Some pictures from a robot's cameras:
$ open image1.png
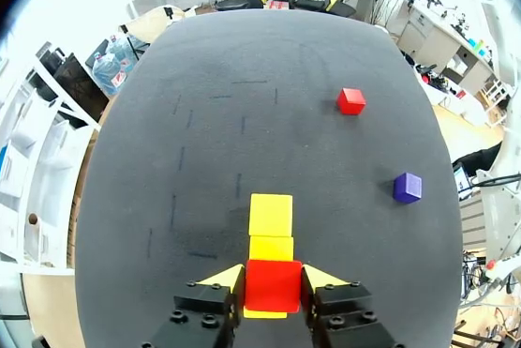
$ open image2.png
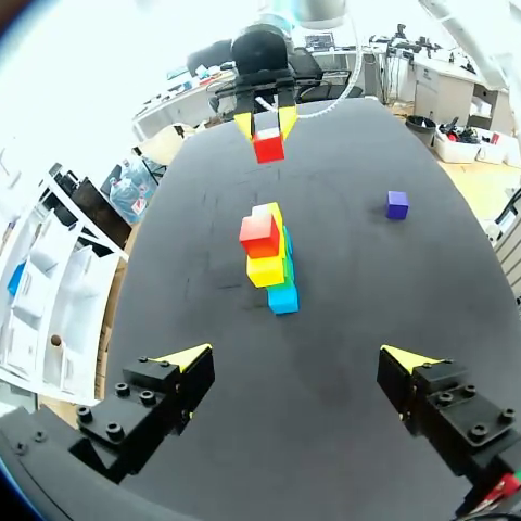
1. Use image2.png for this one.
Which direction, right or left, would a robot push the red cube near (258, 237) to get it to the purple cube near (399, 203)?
right
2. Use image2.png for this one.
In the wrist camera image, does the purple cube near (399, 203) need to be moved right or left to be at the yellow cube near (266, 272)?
left
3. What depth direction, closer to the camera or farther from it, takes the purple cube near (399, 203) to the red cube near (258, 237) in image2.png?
closer
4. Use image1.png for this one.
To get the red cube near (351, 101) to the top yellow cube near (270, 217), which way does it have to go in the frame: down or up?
down
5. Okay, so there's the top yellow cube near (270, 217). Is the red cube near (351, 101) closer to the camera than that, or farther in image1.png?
farther
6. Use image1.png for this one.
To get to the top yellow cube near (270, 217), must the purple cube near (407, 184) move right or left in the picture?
left
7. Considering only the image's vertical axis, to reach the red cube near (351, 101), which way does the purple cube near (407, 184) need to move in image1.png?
up
